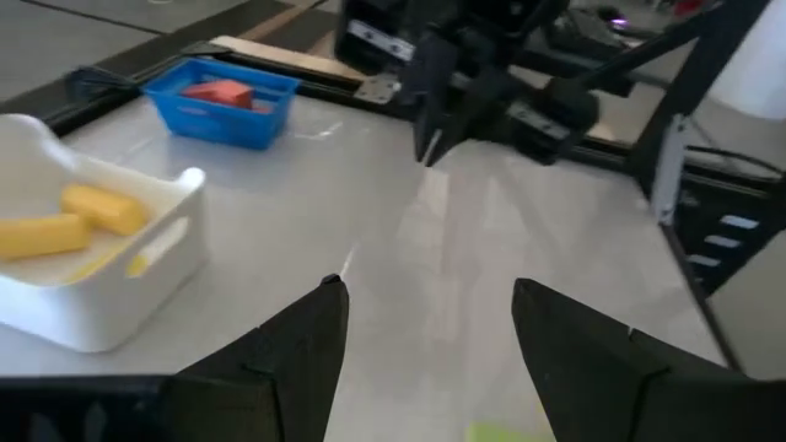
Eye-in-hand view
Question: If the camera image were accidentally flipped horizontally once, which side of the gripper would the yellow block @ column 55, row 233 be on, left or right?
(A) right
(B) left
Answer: A

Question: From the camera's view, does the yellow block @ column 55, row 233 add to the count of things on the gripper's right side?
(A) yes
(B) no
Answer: B

